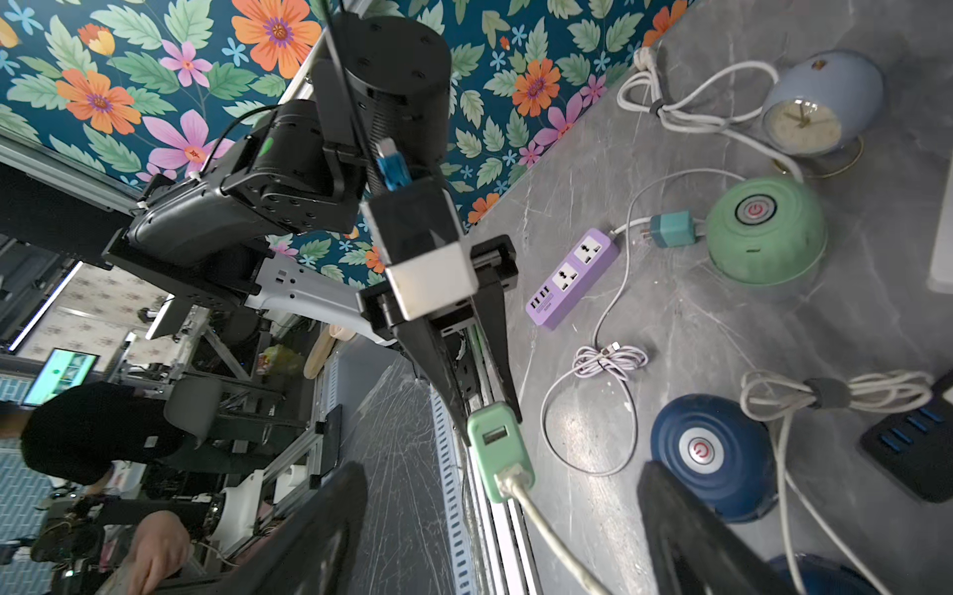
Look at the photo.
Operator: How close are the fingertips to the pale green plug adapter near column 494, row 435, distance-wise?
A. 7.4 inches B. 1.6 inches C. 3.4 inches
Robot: C
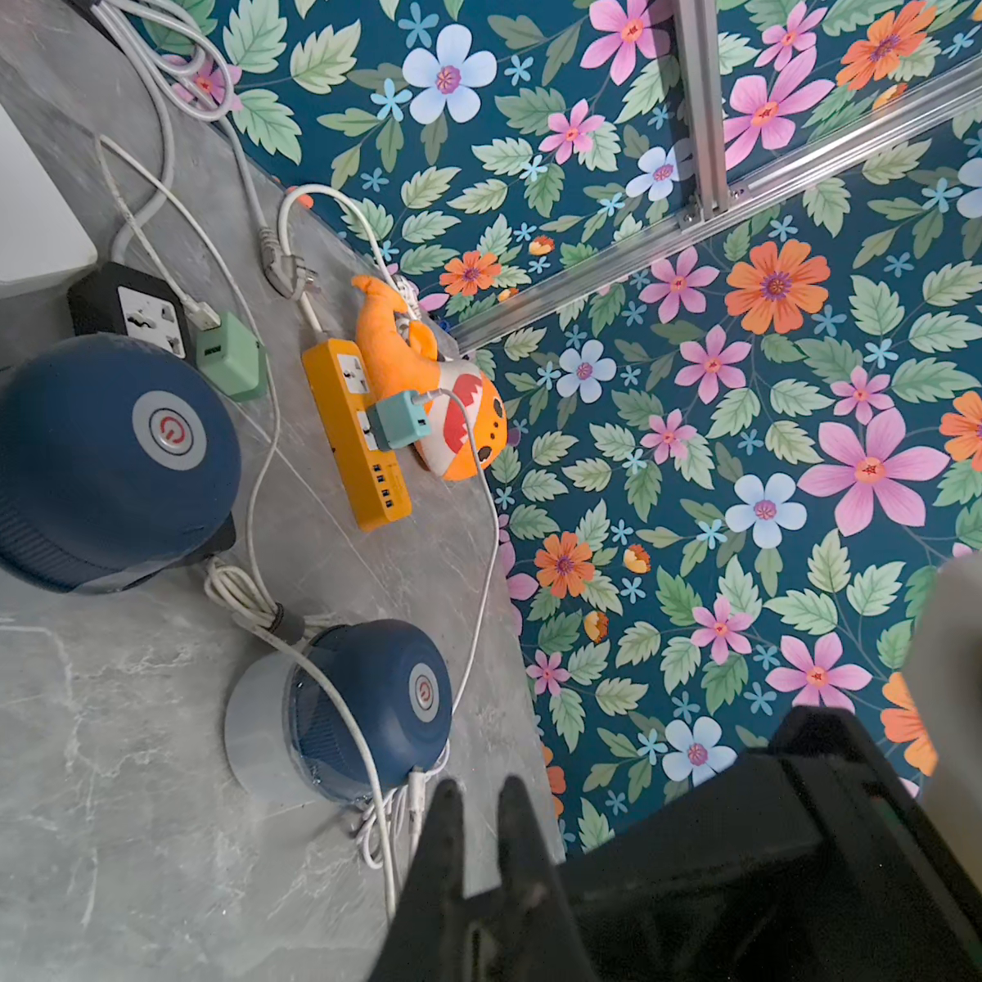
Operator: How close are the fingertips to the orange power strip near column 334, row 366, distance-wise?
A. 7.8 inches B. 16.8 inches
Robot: B
